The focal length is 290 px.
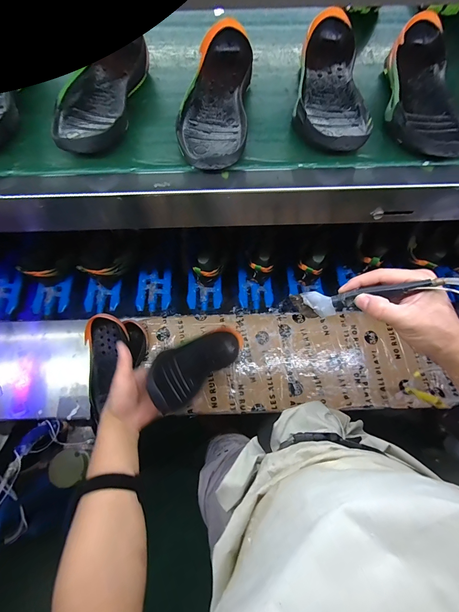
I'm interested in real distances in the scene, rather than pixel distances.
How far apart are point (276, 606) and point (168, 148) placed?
504mm

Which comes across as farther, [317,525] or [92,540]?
[92,540]

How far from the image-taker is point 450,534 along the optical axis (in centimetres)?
18.3

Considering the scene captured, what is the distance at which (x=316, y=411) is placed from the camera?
1.434 ft

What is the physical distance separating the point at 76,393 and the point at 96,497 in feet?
1.209

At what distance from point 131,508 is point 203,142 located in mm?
506

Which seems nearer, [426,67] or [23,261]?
[426,67]

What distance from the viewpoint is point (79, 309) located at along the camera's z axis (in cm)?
84.4

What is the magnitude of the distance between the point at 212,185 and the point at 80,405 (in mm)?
575

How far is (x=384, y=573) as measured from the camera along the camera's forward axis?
182 millimetres

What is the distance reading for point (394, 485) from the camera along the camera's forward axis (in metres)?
0.226

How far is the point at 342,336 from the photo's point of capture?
0.730 meters

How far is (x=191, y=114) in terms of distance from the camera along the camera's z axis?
42.6 centimetres

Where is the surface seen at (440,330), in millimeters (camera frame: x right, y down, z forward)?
(217, 25, 296)

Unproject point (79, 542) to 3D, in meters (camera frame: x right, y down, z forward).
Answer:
(-0.172, 0.272, 0.330)

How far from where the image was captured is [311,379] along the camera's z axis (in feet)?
2.261

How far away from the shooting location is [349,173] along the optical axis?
458 millimetres

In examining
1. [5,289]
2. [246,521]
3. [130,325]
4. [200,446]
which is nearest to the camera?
[246,521]

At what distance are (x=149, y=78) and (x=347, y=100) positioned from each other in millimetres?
332

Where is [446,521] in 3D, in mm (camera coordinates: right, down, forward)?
(141, 140, 187)

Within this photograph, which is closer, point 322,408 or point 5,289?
point 322,408

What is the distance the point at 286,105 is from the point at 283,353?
50.8cm

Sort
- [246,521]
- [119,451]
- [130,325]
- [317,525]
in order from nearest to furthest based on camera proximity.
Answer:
[317,525]
[246,521]
[119,451]
[130,325]
